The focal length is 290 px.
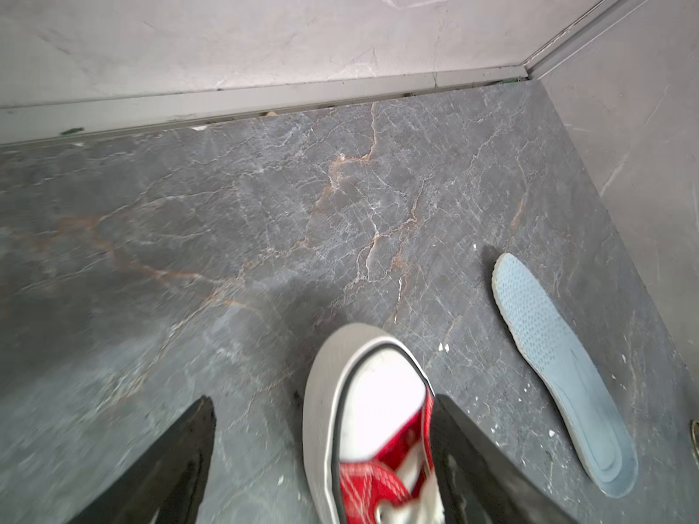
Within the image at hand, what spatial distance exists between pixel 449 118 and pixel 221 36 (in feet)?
0.840

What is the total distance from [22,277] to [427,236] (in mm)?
264

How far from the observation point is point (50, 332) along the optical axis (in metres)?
0.119

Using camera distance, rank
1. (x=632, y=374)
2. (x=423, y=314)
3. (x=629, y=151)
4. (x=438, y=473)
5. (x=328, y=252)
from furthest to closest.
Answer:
(x=629, y=151) → (x=632, y=374) → (x=423, y=314) → (x=328, y=252) → (x=438, y=473)

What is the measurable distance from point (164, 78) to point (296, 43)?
9.7 centimetres

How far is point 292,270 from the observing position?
0.626ft

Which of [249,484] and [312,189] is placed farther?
[312,189]

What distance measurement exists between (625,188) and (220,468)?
712 millimetres

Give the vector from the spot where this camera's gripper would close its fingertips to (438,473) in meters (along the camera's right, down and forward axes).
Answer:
(0.035, 0.012, -0.003)

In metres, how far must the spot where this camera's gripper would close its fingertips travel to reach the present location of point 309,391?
0.063

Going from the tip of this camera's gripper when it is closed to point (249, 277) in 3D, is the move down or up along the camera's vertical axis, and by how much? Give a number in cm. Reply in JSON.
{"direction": "up", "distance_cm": 3.8}

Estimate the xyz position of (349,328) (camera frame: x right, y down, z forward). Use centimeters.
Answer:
(-0.1, 3.4, 16.5)

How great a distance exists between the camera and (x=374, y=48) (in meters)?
0.266

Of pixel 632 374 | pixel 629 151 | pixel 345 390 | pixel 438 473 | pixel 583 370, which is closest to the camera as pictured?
pixel 438 473

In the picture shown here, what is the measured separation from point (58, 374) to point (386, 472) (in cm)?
15.3

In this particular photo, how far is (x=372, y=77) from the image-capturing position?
0.952 ft

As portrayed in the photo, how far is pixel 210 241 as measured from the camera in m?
0.166

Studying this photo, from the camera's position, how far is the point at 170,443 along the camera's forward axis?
0.073 m

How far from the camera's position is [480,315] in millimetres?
285

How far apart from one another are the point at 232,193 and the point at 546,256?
1.210 feet

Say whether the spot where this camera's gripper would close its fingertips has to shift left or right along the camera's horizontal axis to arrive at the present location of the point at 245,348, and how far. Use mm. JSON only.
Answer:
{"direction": "left", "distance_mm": 51}

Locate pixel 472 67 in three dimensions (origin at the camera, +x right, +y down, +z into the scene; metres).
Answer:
(0.171, -0.257, 0.420)

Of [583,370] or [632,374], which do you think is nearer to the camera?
[583,370]

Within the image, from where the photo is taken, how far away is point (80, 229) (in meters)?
0.132

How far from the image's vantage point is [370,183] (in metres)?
0.248

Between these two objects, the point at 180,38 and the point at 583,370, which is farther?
the point at 583,370

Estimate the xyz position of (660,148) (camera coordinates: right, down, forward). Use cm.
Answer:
(49.1, -17.0, 50.9)
